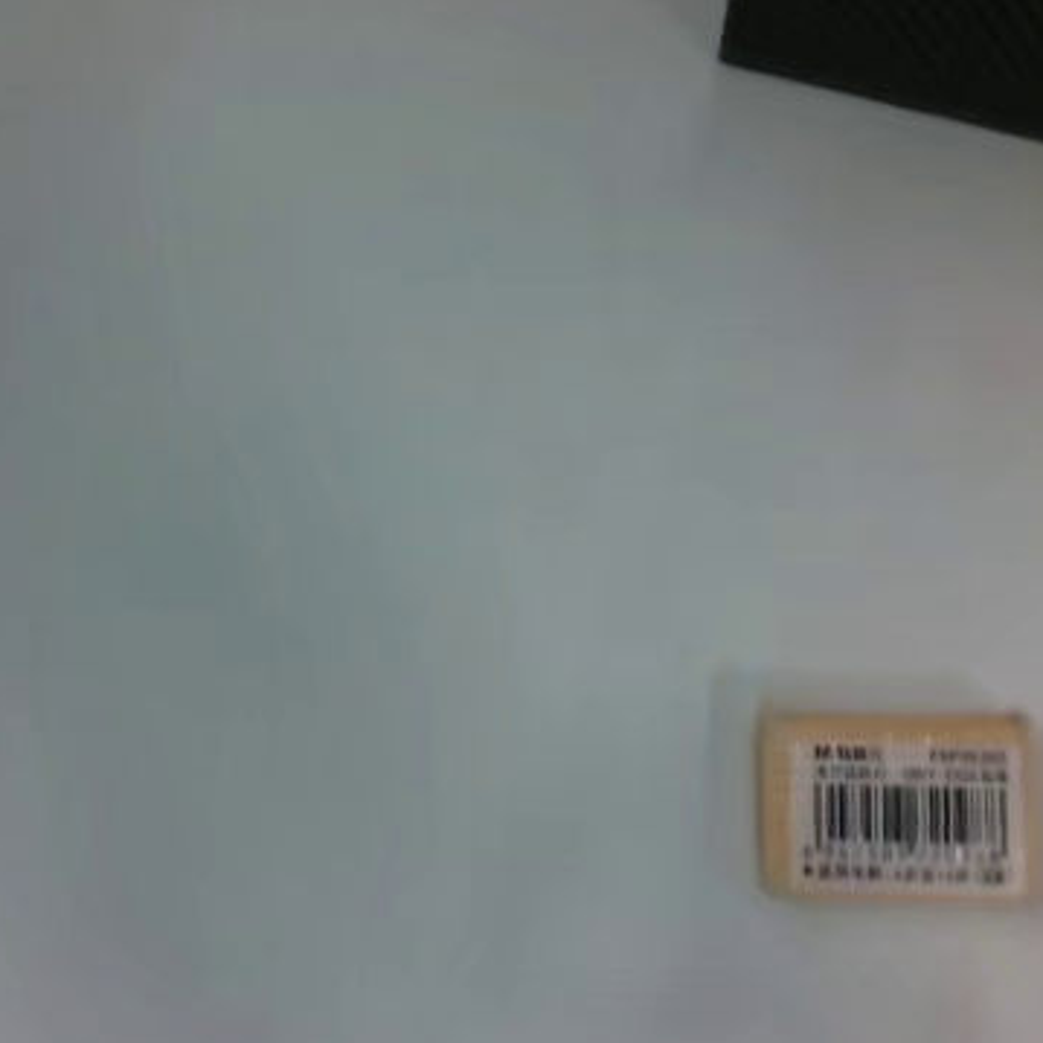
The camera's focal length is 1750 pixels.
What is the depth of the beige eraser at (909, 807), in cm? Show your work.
Physical size: about 3.1 cm
Opposite edges: (762, 807), (1032, 807)
Apparent size = 1032 - 762 = 270 px
Depth = focal length * physical size / apparent size = 1750 * 3.1 / 270 = 20.1 cm
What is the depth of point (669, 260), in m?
0.23
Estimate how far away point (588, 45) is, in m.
0.24
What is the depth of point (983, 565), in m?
0.22
